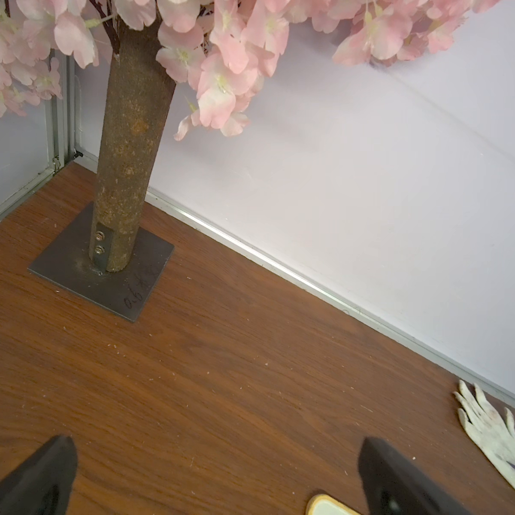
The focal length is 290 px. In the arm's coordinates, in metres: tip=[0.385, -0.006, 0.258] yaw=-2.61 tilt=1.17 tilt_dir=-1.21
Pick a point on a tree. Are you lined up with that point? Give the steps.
Tree: pixel (129, 156)
Going straight down, the gripper lands at: (122, 491)
Gap right in the picture ≈ -0.060 m, after correcting for the viewing angle (in raw pixels, the point is right of the landing spot)
Gap up in the picture ≈ 0.223 m
Picture right, in the arm's axes = (cos(yaw), sin(yaw)) = (cos(-2.61), sin(-2.61)) = (-0.862, -0.507)
Picture up, in the arm's axes = (-sin(yaw), cos(yaw)) = (0.507, -0.862)
Move = gap right × picture right + gap up × picture up = -0.060 × (-0.862, -0.507) + 0.223 × (0.507, -0.862) = (0.165, -0.162) m
Goal = tip + move = (0.385, -0.006) + (0.165, -0.162) = (0.550, -0.168) m
Distance to move = √(0.165² + (-0.162)²) = 0.231 m
Lined up (within 0.02 m)? 0.231 ≥ 0.02, so no
